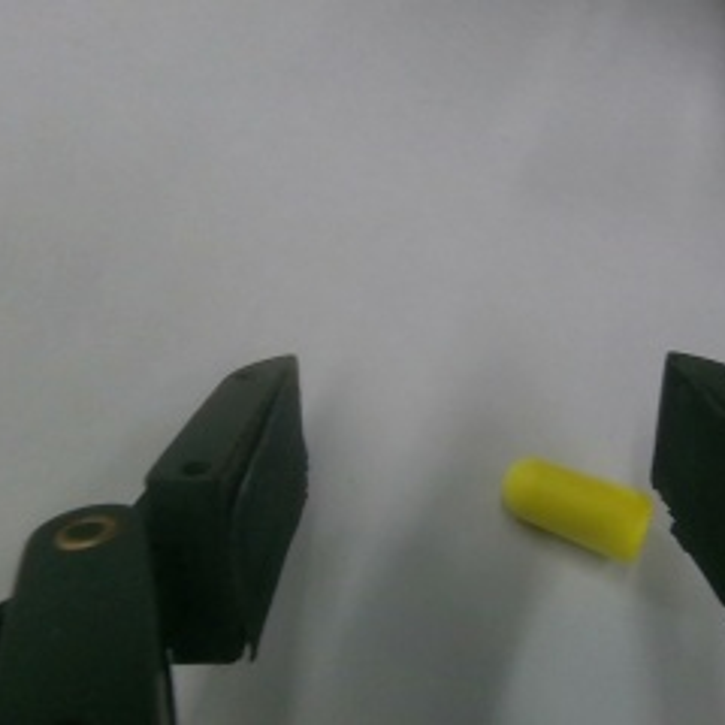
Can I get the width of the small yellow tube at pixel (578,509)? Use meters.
Something like 0.012 m.
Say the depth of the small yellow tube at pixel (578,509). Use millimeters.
The small yellow tube at pixel (578,509) sits about 115 mm away.
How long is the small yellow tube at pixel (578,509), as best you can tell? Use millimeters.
That's around 25 mm.
